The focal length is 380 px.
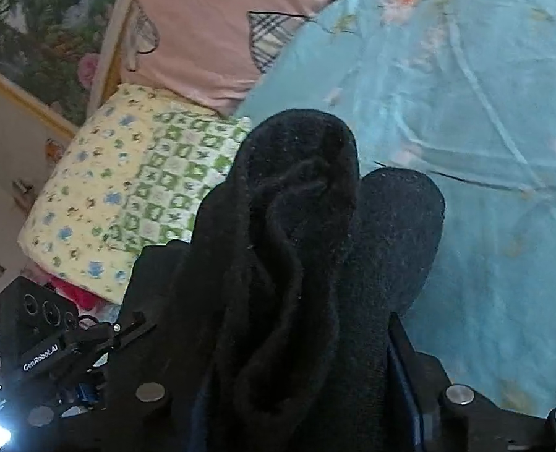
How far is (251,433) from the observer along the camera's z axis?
8.5 cm

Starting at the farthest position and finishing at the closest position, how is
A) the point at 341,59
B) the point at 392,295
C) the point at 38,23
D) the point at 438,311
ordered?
the point at 38,23 > the point at 341,59 > the point at 438,311 > the point at 392,295

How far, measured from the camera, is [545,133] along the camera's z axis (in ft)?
0.471

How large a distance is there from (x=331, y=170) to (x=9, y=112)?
221.3 centimetres

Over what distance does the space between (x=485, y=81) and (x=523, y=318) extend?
17.1 cm

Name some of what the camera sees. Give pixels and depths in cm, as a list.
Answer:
- green-and-yellow pillow (122,186): 81.7 cm

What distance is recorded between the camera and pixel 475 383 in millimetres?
115

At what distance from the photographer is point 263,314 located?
0.103 meters

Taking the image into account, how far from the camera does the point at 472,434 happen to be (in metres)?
0.060

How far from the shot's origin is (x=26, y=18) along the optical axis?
1.060 m

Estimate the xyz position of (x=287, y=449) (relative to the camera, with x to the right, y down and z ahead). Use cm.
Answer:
(0.2, 5.9, 8.8)

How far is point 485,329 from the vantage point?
12.5 cm

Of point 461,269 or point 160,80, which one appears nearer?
point 461,269

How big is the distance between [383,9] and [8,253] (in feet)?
10.738

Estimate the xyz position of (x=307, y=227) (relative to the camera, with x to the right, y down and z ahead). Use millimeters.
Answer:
(9, 0, 115)

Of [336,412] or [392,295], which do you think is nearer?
[336,412]

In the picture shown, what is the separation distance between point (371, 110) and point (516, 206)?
252 millimetres

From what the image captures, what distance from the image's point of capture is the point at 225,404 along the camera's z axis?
8.9cm
